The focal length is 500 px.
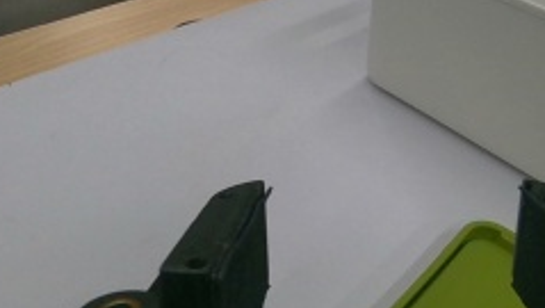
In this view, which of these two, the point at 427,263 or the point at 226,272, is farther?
the point at 427,263

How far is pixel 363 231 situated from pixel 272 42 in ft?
0.60

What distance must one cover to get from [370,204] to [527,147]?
92 millimetres

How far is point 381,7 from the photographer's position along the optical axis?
0.29 metres

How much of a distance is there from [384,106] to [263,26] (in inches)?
4.97

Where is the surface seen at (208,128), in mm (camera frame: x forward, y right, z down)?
(298, -36, -14)

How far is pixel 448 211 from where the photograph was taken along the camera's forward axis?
24.9cm

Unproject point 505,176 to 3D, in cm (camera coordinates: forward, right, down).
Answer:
(26.8, 13.3, 1.3)

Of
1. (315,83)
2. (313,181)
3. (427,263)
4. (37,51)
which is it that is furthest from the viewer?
(37,51)

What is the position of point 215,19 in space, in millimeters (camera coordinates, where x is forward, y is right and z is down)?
(397, -41, -102)

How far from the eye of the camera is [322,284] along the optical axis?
0.714ft

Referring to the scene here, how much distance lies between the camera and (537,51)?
22.6cm

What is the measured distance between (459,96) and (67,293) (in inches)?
8.69

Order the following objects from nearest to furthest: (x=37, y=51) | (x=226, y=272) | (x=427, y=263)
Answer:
1. (x=226, y=272)
2. (x=427, y=263)
3. (x=37, y=51)

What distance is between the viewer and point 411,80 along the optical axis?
298 mm

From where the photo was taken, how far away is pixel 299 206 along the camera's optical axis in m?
0.25

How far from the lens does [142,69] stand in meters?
0.34

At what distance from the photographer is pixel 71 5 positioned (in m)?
1.68

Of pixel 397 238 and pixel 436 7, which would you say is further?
pixel 436 7

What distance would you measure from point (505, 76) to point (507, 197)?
6.5 cm

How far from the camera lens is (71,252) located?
23.3 cm

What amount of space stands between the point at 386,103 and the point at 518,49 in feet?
0.32
